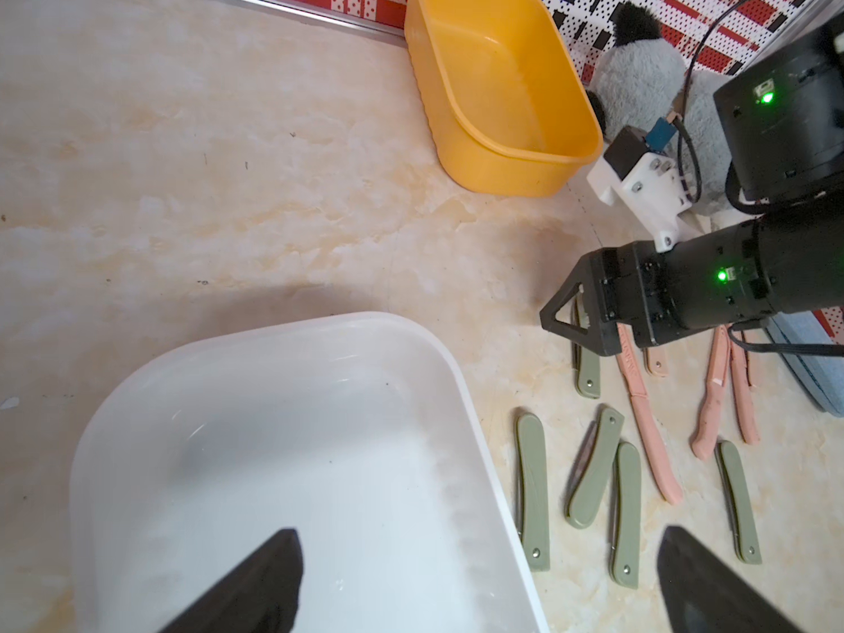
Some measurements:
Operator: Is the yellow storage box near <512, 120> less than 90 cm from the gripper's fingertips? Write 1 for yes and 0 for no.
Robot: 1
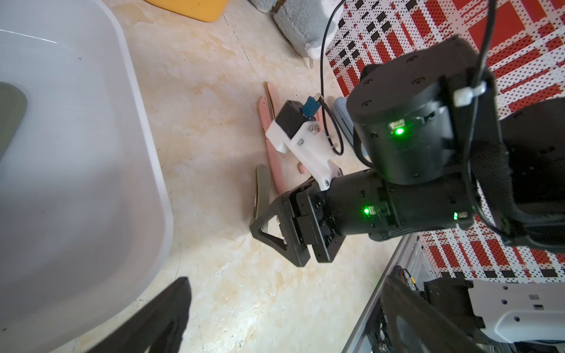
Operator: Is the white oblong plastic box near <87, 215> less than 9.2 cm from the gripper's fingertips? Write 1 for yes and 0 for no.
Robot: 0
